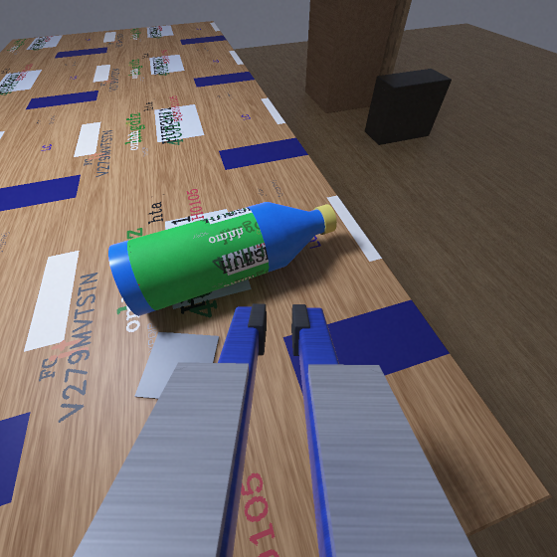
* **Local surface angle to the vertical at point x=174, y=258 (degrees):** 57°
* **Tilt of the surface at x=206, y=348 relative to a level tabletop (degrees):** 0°
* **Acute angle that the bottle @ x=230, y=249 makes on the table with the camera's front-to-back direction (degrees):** 68°
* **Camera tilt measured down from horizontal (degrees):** 53°
